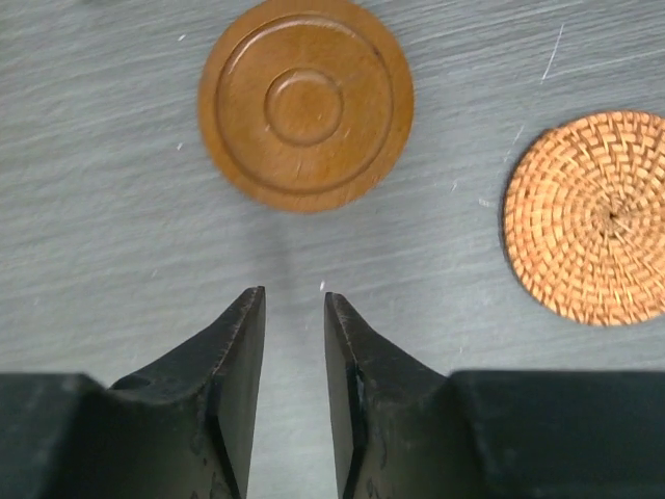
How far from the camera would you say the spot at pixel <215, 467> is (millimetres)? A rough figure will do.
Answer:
Depth: 70 millimeters.
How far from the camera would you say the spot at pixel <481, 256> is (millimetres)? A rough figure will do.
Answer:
Depth: 242 millimeters.
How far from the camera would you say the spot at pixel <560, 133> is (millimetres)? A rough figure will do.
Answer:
Depth: 232 millimeters.
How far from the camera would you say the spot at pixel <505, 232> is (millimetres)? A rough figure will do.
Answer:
Depth: 236 millimeters.
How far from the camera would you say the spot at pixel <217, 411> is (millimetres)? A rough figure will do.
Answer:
Depth: 72 millimeters.
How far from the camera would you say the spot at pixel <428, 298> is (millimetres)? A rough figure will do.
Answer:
Depth: 244 millimeters.
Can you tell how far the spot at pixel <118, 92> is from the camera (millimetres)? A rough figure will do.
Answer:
About 238 millimeters.
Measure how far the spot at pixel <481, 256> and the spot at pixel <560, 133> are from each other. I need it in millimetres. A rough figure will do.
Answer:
Close to 72 millimeters.
